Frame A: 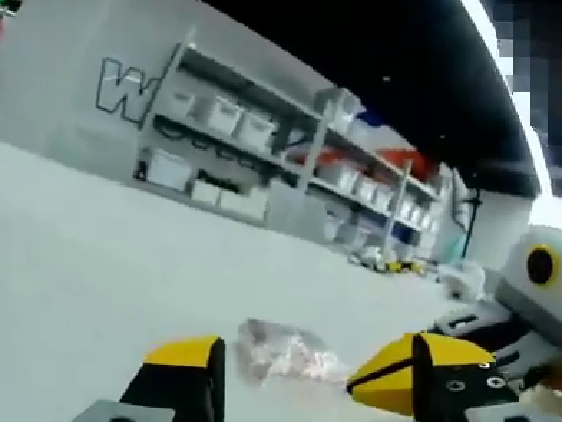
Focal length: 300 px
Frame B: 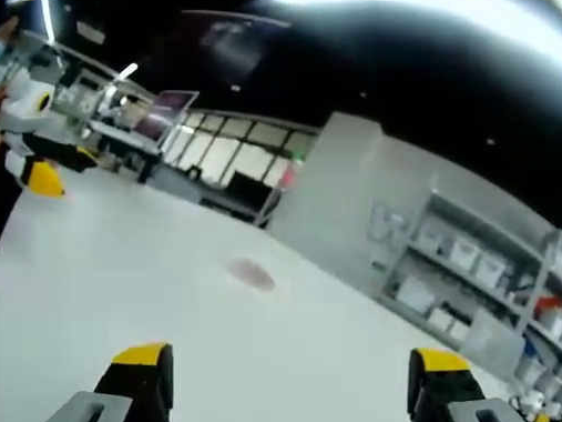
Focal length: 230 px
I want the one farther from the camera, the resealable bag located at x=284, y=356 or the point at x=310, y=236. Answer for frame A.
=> the point at x=310, y=236
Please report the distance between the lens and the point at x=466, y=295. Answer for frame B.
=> around 196 centimetres
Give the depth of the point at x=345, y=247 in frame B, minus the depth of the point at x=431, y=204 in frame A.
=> -173 centimetres
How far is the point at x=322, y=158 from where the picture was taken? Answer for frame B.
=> around 312 centimetres
